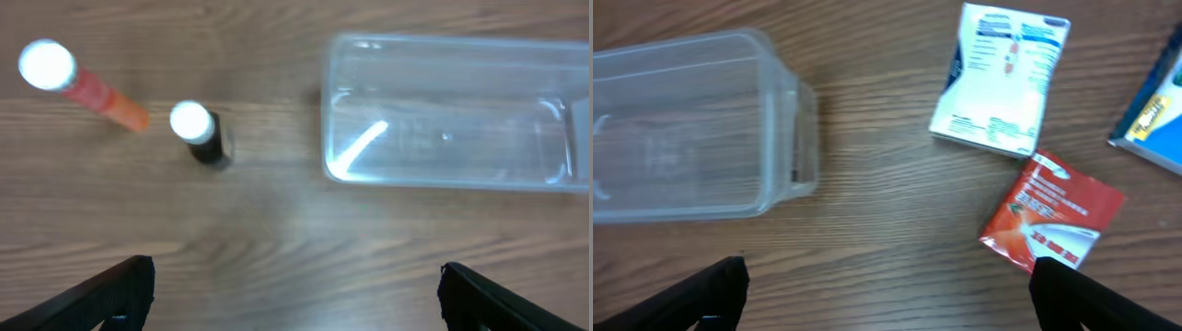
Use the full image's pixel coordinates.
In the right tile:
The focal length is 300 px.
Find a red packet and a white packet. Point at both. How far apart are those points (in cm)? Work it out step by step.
Red packet: pixel (1052, 213), depth ≈ 22.6 cm
White packet: pixel (1004, 78), depth ≈ 23.1 cm
Offset in the image plane ≈ 11.0 cm
Depth offset = 23.1 - 22.6 = 0.5 cm
Straight-line distance = √(offset in the image plane² + depth offset²) = √(11.0² + 0.5²) = 11.0 cm
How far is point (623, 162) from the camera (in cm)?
35.2
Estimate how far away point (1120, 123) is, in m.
0.241
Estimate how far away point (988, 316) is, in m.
0.260
